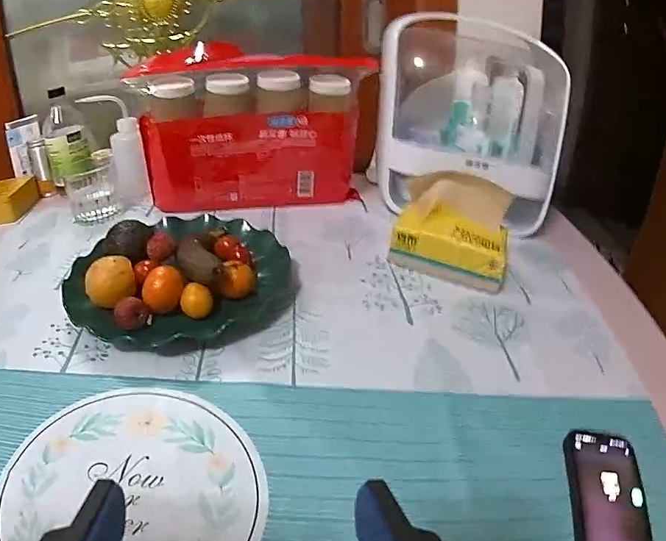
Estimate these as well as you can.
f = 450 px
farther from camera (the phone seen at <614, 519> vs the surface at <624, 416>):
the surface at <624, 416>
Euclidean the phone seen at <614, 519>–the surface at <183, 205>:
61.4 cm
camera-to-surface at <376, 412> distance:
33.8 cm
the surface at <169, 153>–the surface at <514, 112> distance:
49.5 cm
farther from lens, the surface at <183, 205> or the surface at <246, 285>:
the surface at <183, 205>
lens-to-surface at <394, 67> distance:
53.7 cm
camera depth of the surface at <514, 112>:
61.6 cm
